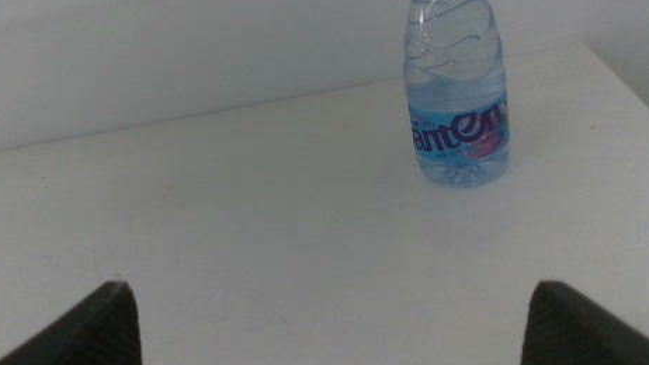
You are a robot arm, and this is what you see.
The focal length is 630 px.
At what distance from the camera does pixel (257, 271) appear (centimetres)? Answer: 41.0 centimetres
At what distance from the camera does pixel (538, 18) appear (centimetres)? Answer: 59.7 centimetres
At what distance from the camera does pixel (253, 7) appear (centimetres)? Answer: 59.3 centimetres
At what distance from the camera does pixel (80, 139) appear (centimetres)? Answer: 62.7 centimetres
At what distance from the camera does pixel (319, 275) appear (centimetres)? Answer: 39.5 centimetres
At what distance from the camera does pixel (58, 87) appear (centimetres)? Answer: 64.1 centimetres
